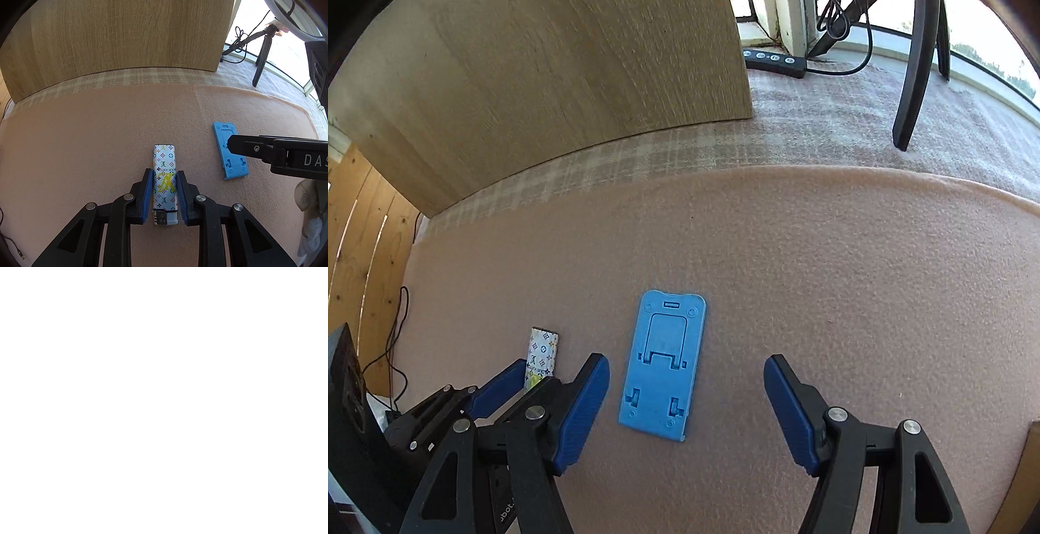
Q: Distance from the pink felt mat @ (82, 143) to the white lighter @ (164, 181)?
A: ~4.3 inches.
Q: Need depth of the wooden panel @ (123, 37) from the camera.
A: ~5.8 inches.
Q: Identify whichever of the white lighter @ (164, 181) and the point at (70, 111) lies farther from the camera.
A: The point at (70, 111).
Q: Say the depth of the pink felt mat @ (82, 143).
A: ~5.2 inches.
Q: Report the depth value at the point at (218, 93).
A: ~7.6 inches.
Q: Along the viewing direction, how far away is the point at (215, 188)?
A: ~5.0 inches.
Q: depth of the point at (66, 134)
A: ~5.3 inches.
Q: Which is further into the scene, the point at (122, 167) or the point at (208, 78)?
A: The point at (208, 78).
